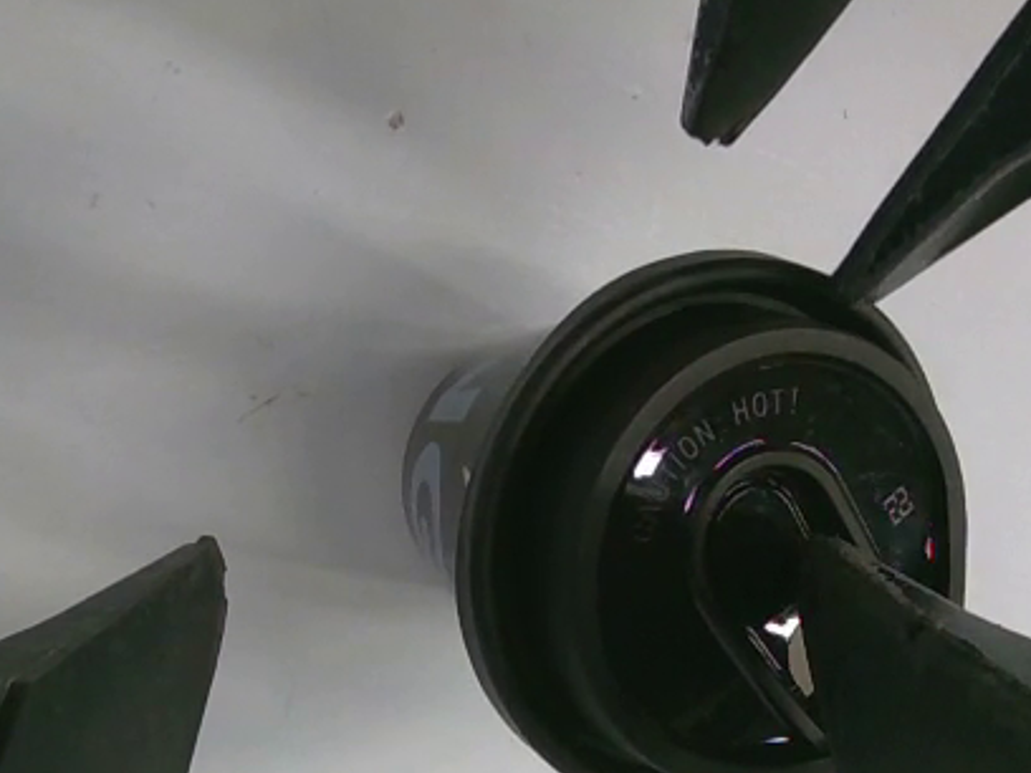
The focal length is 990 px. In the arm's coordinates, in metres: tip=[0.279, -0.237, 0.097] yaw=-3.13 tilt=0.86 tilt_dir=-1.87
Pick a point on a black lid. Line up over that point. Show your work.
Black lid: pixel (600, 645)
Spot straight below the gripper: (507, 567)
Error right in the picture ≈ 0.007 m
Error up in the picture ≈ -0.008 m
Picture right, in the arm's axes = (cos(yaw), sin(yaw)) = (cos(-3.13), sin(-3.13)) = (-1.000, -0.012)
Picture up, in the arm's axes = (-sin(yaw), cos(yaw)) = (0.012, -1.000)
Move = error right × picture right + error up × picture up = 0.007 × (-1.000, -0.012) + (-0.008) × (0.012, -1.000) = (-0.007, 0.008) m
Target = tip + move = (0.279, -0.237) + (-0.007, 0.008) = (0.272, -0.229) m
Distance to move = √((-0.007)² + 0.008²) = 0.011 m
Lined up before moving (within 0.02 m)? 0.011 < 0.02, so yes
